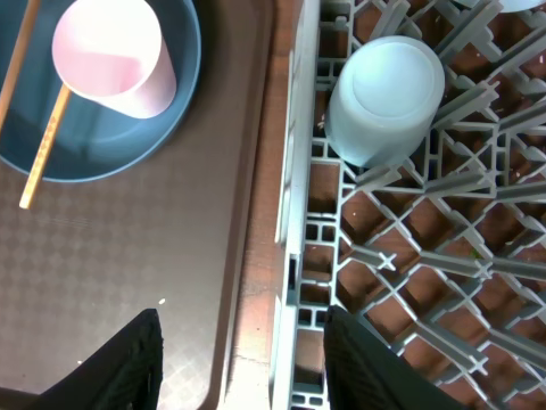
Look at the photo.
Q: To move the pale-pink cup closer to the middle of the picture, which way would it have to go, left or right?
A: right
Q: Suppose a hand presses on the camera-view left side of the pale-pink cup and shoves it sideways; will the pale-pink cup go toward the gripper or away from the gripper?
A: toward the gripper
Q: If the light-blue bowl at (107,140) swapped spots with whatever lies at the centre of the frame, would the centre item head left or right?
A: left
